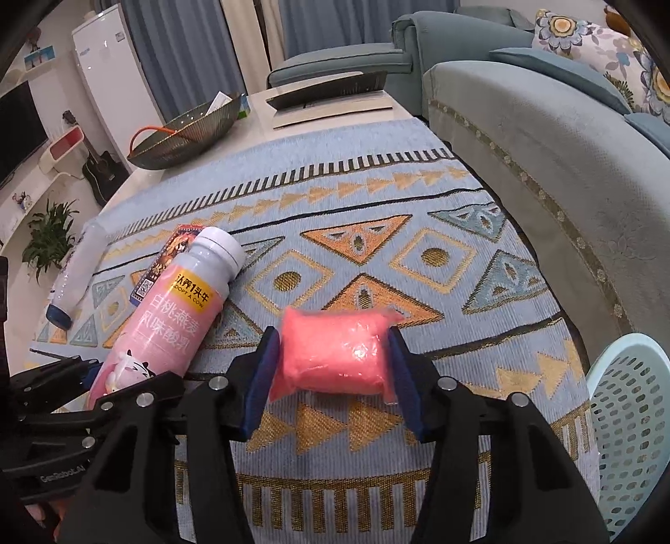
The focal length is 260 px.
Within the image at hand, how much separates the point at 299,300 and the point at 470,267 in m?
0.11

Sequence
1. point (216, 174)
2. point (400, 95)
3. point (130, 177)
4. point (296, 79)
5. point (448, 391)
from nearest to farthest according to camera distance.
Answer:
1. point (448, 391)
2. point (216, 174)
3. point (130, 177)
4. point (296, 79)
5. point (400, 95)

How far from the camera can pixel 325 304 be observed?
0.16m

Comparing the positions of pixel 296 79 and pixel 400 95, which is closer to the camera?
pixel 296 79

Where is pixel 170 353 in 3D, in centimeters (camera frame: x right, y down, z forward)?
(-8.6, 4.3, 11.1)

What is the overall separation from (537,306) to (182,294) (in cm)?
21.1

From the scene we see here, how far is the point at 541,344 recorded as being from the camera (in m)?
0.11

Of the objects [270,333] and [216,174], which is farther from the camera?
[216,174]

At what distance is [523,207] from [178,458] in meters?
0.80

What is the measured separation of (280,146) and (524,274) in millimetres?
324

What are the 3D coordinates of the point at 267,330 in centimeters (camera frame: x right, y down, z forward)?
(-3.1, 2.7, 11.5)

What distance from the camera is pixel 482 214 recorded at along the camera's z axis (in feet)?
0.58

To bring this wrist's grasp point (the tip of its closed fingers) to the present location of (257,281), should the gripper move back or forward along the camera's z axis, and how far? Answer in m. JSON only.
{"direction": "forward", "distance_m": 0.048}

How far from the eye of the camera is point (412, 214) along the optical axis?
190 millimetres

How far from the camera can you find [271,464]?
10.1 cm

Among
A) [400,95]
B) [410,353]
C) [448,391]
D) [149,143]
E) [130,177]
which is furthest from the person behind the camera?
[400,95]

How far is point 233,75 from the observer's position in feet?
5.14

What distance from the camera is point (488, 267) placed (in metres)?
0.15

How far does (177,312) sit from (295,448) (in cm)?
9.4

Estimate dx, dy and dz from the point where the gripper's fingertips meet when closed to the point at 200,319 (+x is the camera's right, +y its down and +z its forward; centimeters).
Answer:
(-7.7, -1.0, 0.2)

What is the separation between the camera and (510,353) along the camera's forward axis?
0.11 metres

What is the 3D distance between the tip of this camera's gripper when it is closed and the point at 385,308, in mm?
36

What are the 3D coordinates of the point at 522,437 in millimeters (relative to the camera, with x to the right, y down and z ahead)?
(53, 47, 47)

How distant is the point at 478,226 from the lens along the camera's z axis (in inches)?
6.69

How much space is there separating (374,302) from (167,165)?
17.81 inches

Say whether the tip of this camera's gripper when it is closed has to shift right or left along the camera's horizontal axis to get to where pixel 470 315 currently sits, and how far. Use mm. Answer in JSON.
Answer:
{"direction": "right", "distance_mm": 76}

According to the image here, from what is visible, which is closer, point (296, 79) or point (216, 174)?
point (216, 174)
